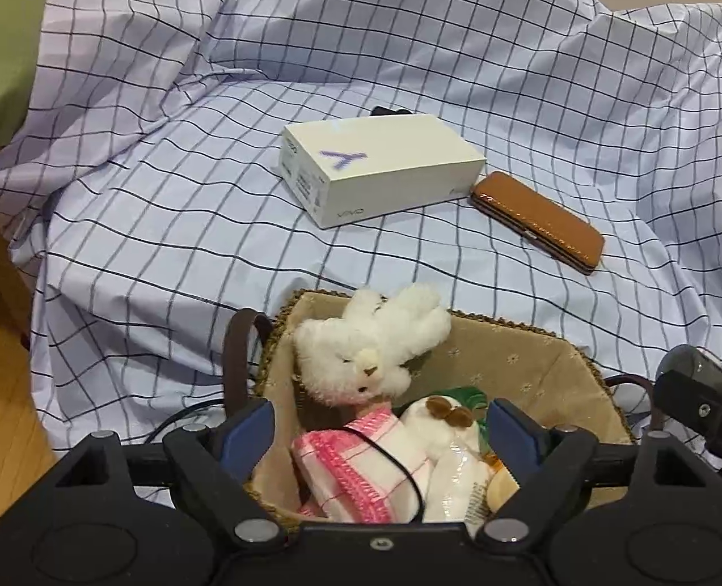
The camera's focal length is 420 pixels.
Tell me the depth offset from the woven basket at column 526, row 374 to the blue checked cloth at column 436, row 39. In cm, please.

around 18.9 cm

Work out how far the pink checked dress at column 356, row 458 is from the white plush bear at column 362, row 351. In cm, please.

around 6.3 cm

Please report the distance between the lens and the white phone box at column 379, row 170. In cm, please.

around 32.3 cm

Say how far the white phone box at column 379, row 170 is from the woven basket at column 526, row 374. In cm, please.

around 19.7 cm

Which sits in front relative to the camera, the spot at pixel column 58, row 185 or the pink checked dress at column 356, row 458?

the pink checked dress at column 356, row 458

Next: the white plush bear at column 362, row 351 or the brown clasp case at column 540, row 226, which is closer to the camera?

the white plush bear

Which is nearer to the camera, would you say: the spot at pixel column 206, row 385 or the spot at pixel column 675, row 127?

the spot at pixel column 206, row 385

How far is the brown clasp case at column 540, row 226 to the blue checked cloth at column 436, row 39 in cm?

around 31.4 cm

